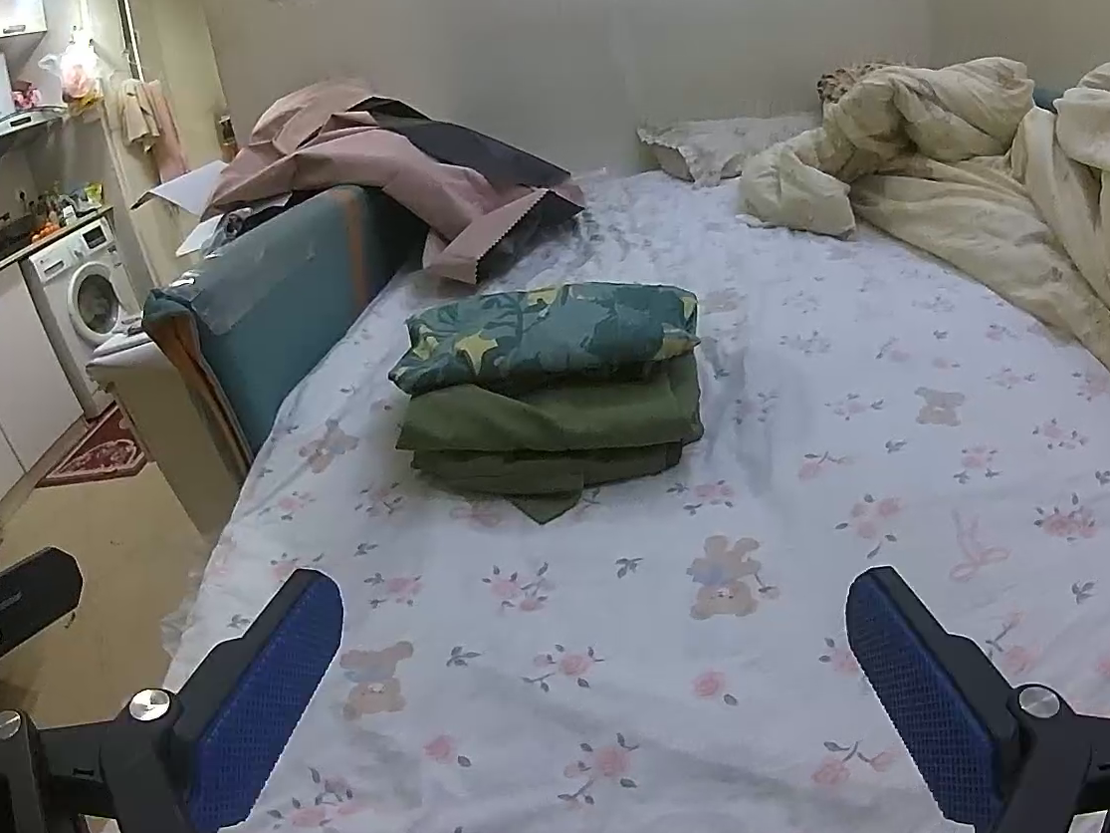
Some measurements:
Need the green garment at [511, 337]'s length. roughly 27.7 cm
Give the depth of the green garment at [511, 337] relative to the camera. roughly 53.9 cm
